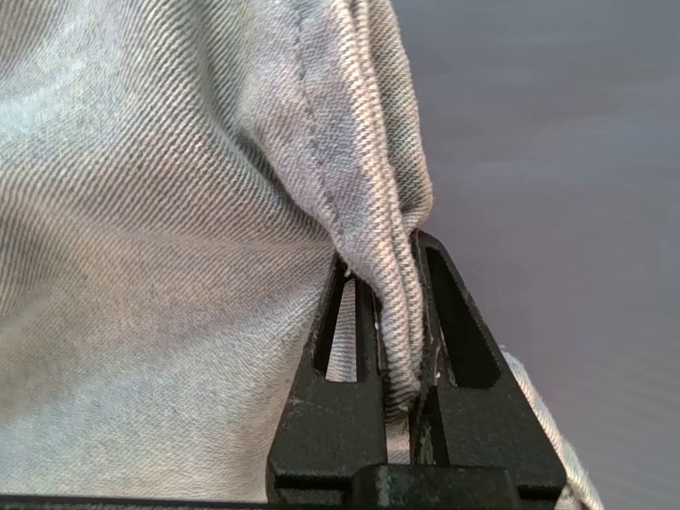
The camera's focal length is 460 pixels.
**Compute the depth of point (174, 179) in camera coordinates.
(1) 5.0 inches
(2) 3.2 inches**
1

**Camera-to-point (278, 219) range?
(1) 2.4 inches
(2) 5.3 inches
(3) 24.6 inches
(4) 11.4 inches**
2

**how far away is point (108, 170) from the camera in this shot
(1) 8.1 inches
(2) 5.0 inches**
2

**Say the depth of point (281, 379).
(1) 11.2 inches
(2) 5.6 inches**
2

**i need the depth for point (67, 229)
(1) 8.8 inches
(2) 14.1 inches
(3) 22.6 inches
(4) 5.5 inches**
4

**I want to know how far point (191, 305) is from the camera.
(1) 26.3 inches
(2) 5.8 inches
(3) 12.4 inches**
2

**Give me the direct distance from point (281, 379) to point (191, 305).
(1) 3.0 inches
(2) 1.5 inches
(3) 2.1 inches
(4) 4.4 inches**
2

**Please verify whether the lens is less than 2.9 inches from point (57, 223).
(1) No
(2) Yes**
1

